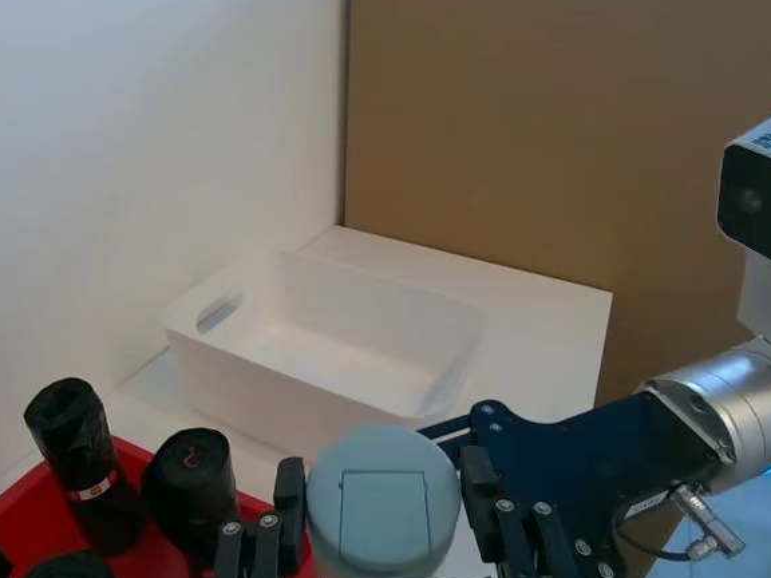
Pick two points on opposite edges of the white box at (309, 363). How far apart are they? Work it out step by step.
Actual size ~ 21.9 cm
Edge pixels: (283, 448), (341, 264)
Size in pixels = sqrt((341 - 283)**2 + (448 - 264)**2) = 193 px
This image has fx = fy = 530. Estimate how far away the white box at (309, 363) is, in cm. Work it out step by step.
Distance = focal length * actual size / size in pixels = 530 * 21.9 / 193 = 60.1 cm
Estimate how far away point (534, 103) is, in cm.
74.8
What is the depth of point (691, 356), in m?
0.81
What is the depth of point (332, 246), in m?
0.91
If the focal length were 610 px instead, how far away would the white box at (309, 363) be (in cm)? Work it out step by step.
Distance = focal length * actual size / size in pixels = 610 * 21.9 / 193 = 69.2 cm
